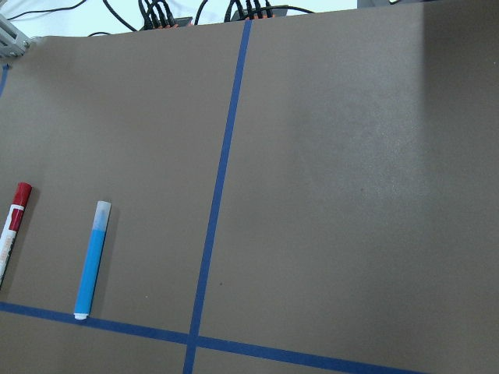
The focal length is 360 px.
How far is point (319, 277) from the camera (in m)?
0.349
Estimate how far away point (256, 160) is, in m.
0.411
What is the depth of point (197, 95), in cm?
46.5
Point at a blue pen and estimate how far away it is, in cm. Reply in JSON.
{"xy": [90, 269], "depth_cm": 40.6}
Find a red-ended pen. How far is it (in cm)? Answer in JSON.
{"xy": [21, 196], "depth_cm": 46.9}
